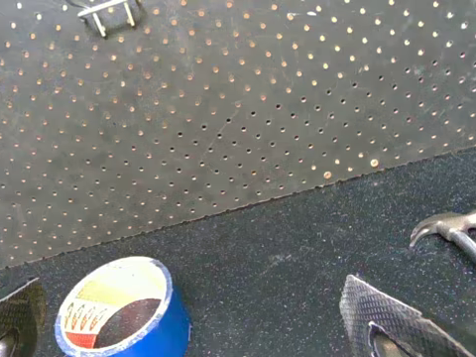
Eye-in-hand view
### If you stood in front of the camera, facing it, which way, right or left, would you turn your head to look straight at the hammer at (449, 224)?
Left.

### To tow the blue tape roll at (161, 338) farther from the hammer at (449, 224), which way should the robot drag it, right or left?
Left.

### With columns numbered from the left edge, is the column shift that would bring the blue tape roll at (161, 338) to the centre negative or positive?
Positive.

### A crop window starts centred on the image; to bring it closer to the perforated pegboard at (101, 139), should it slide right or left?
Left.

